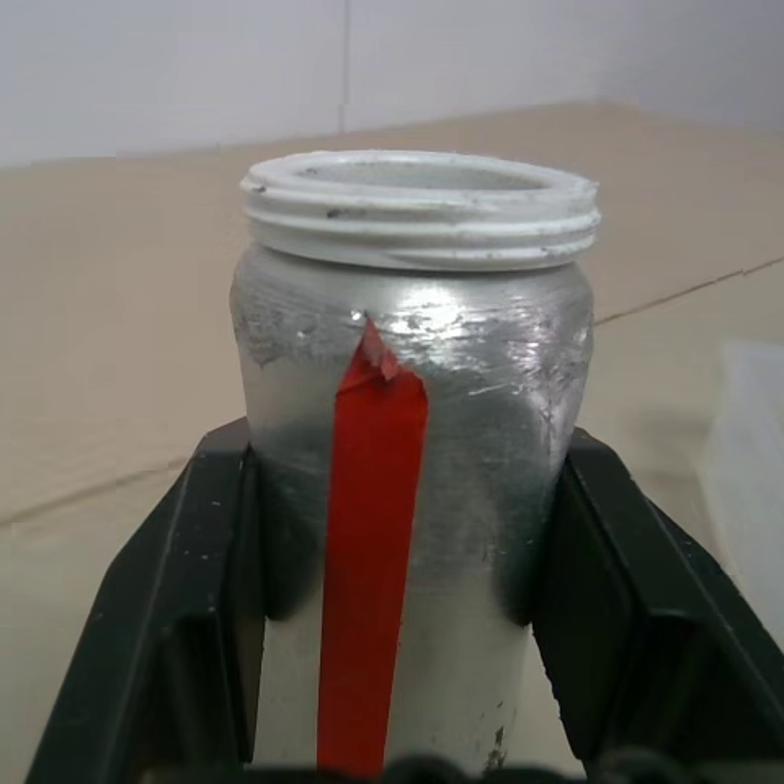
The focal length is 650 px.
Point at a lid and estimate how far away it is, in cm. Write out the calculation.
Pixel: (374, 208)
Endpoints: (245, 204), (599, 216)
Size in the image = sqrt((599 - 245)^2 + (216 - 204)^2) = 354 px
True size ≈ 3.7 cm
Distance from the camera = focal length * true size / size in the image = 650 * 3.7 / 354 = 6.8 cm
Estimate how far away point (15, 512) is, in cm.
19.2
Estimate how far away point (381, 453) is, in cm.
6.3
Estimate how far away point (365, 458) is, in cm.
6.3
